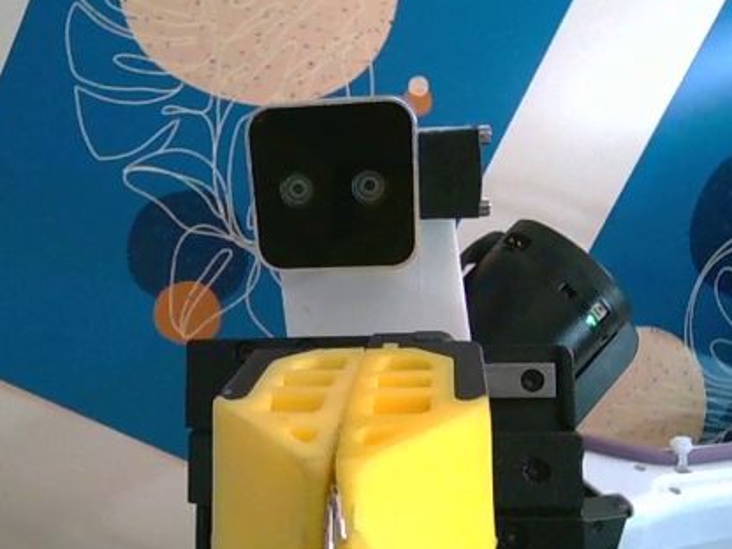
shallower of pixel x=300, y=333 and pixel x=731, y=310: pixel x=300, y=333
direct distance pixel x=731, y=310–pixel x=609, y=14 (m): 0.304
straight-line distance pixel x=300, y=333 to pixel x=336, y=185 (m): 0.044
